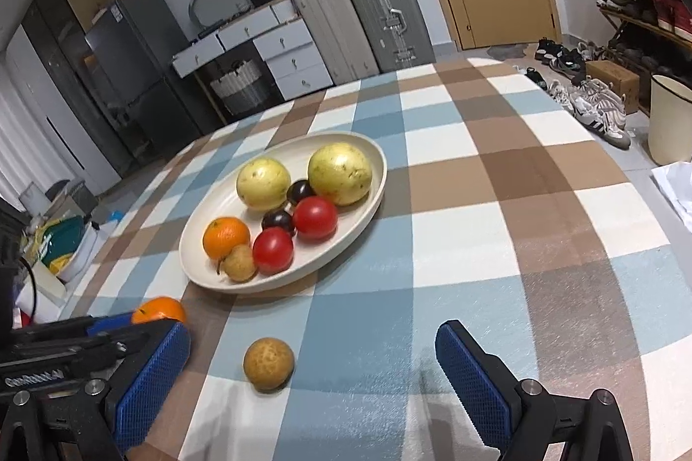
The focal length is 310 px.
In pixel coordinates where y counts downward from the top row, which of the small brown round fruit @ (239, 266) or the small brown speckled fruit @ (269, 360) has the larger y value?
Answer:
the small brown speckled fruit
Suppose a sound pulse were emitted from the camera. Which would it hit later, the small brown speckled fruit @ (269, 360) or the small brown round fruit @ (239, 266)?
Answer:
the small brown round fruit
